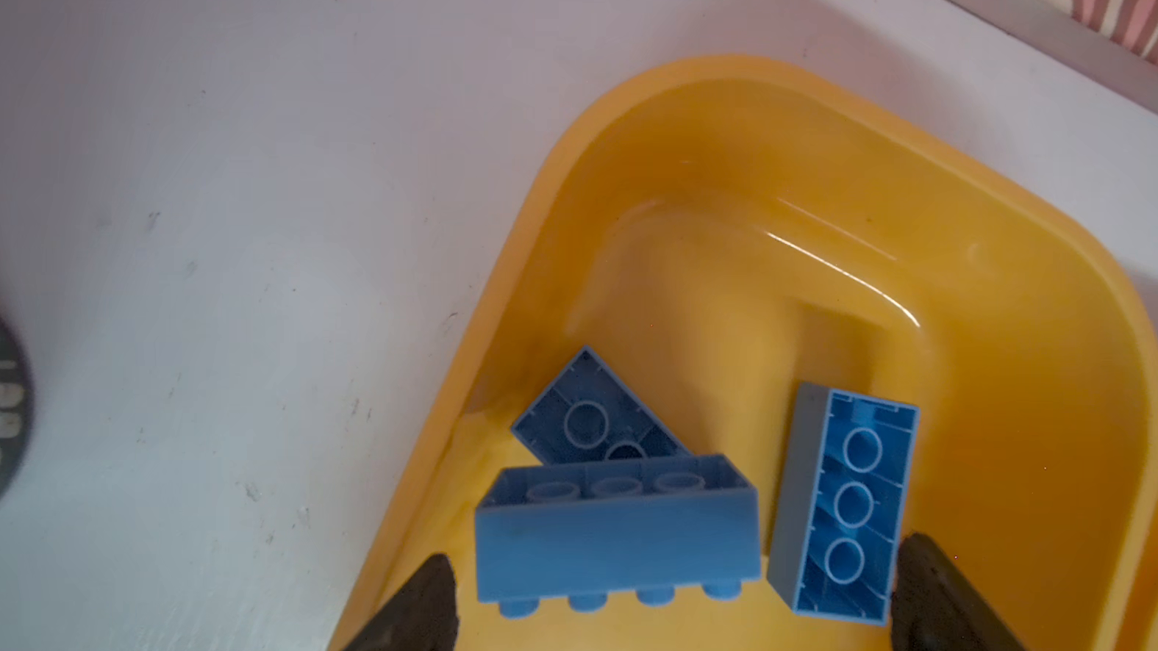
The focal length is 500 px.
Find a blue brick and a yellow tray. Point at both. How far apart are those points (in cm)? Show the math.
Blue brick: pixel (842, 491), depth ≈ 16.0 cm
Yellow tray: pixel (754, 237), depth ≈ 17.1 cm
Gap in the image plane ≈ 8.2 cm
Depth gap = 17.1 − 16.0 = 1.1 cm
Distance = √(gap in the image plane² + depth gap²) = √(8.2² + 1.1²) = 8.3 cm
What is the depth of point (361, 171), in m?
0.163
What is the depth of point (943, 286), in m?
0.159
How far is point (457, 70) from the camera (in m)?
0.168
